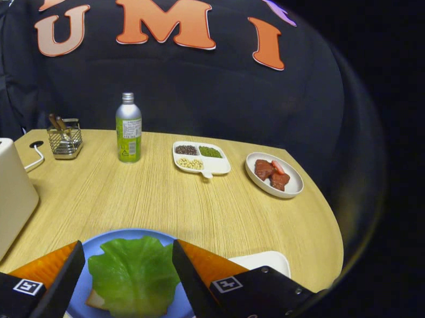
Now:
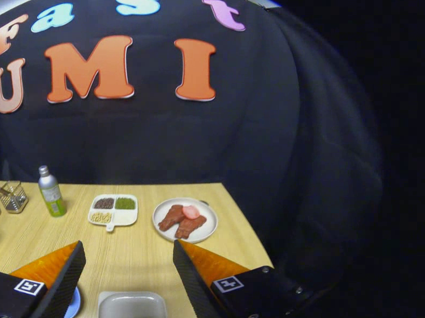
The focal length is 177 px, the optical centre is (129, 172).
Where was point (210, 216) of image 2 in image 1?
[293, 174]
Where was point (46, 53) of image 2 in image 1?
[118, 1]
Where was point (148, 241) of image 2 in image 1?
[250, 194]
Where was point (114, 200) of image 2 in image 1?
[196, 148]
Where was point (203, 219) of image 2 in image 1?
[288, 177]
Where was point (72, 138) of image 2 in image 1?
[142, 82]
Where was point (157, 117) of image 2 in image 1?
[236, 74]
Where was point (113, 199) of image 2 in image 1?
[195, 147]
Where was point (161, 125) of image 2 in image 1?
[239, 82]
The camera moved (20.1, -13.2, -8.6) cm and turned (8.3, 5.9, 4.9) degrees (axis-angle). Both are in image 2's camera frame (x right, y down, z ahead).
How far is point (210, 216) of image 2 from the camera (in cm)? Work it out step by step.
Match in image 1: (293, 174)
Lens distortion: too large to triangulate
Depth ≈ 50.2 cm
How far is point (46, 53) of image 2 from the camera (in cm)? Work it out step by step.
Match in image 1: (118, 1)
Lens distortion: too large to triangulate
Depth ≈ 51.2 cm
